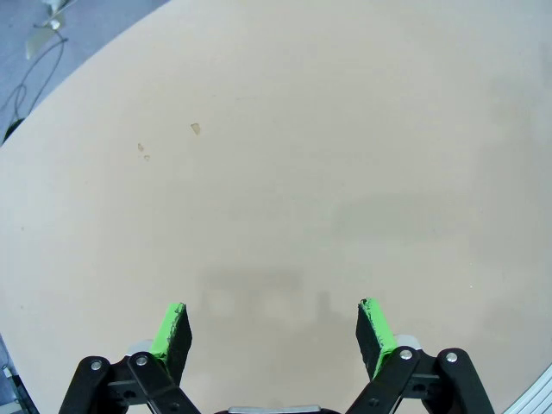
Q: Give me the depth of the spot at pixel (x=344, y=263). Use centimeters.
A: 24.5
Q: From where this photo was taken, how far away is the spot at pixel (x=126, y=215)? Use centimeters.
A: 26.5
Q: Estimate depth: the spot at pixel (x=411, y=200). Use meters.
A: 0.249
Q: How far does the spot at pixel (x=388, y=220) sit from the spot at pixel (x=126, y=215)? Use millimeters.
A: 230
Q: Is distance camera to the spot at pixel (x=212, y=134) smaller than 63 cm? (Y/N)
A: Y.
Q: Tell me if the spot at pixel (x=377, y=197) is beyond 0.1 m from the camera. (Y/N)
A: Y.
